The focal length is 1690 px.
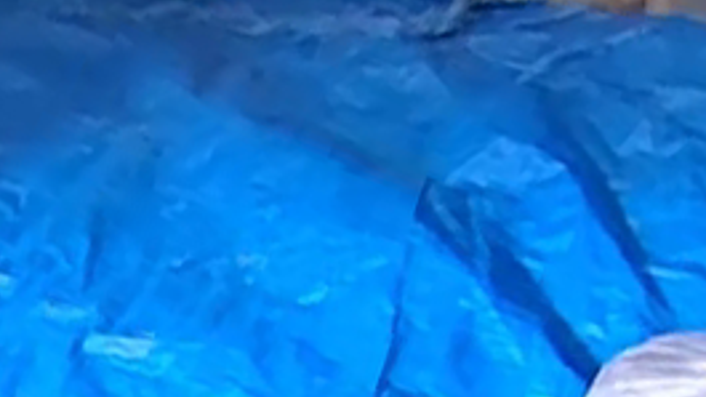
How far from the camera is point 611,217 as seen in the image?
1.286 metres

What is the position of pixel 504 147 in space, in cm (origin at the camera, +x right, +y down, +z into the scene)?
(11.9, -4.0, 132.6)

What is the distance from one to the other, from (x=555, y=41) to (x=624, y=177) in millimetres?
164

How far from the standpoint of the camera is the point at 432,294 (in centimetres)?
118.9

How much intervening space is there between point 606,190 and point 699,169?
77 mm

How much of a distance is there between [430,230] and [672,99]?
0.240 metres

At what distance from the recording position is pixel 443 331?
1.162 m

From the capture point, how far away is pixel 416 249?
4.012 feet

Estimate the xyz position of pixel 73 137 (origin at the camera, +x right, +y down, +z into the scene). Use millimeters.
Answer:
(-222, -49, 1341)

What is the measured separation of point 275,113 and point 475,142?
0.159 m

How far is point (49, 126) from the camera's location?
1.351 metres

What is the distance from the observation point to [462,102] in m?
1.383

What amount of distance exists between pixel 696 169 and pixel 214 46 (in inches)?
15.85

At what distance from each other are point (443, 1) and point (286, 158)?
0.262 metres

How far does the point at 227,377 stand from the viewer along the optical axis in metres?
1.140

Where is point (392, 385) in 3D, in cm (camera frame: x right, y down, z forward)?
(2.7, 12.4, 111.7)

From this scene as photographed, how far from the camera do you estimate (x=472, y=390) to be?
1122 millimetres

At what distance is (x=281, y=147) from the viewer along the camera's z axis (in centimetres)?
130.9
